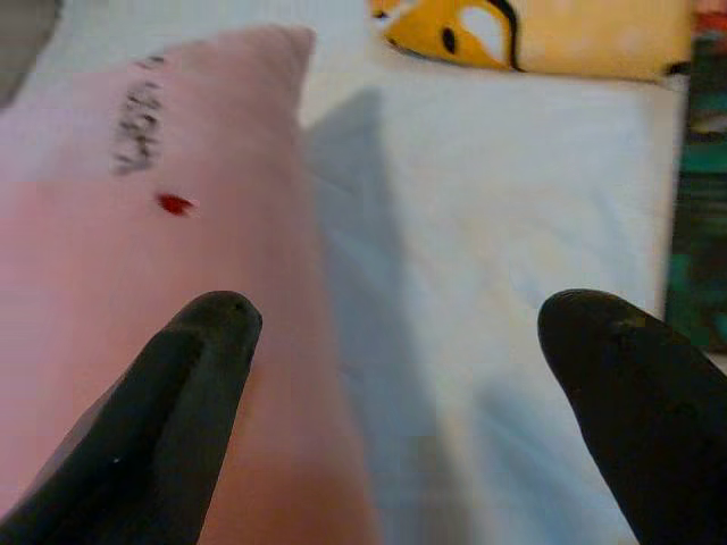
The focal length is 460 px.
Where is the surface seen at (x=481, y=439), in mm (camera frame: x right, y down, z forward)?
(45, 65, 180)

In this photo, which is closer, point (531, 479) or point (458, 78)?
point (531, 479)

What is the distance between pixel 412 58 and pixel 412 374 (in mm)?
205

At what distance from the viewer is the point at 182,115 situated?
8.08 inches

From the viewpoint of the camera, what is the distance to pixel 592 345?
82 mm

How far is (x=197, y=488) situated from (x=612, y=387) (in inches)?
2.72

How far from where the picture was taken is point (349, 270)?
25.1 centimetres

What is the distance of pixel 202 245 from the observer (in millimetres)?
166

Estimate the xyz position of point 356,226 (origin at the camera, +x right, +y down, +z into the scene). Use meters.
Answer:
(-0.005, -0.025, 0.263)

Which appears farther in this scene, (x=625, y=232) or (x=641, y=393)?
(x=625, y=232)

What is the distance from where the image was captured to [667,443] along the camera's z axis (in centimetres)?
6.6

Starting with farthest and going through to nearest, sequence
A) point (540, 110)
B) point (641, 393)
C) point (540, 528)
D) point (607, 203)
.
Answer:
1. point (540, 110)
2. point (607, 203)
3. point (540, 528)
4. point (641, 393)

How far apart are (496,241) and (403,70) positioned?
0.486 feet

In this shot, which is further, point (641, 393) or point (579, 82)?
point (579, 82)

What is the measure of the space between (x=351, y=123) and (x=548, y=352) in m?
0.239

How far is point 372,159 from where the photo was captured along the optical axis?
0.922 feet

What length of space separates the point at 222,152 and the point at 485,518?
178mm

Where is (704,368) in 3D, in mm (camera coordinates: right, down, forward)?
(49, 14, 67)

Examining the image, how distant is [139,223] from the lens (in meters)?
0.166

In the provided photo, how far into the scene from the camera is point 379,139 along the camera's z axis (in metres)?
0.285

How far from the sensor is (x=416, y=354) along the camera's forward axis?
0.209 m

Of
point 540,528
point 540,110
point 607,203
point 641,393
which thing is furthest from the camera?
point 540,110

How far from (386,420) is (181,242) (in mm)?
114
